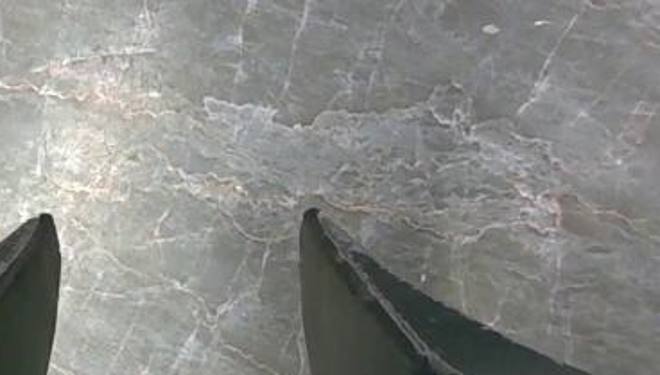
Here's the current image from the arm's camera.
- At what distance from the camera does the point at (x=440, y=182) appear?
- Roughly 21.1 cm.
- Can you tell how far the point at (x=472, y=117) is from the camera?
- Roughly 21.1 cm.
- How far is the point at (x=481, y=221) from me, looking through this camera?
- Roughly 21.1 cm.
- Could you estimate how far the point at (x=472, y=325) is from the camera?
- Roughly 9.9 cm.
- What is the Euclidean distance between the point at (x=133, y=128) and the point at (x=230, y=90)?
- Roughly 3.0 cm.
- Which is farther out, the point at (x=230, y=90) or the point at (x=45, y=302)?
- The point at (x=230, y=90).
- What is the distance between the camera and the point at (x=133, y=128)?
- Roughly 21.3 cm.
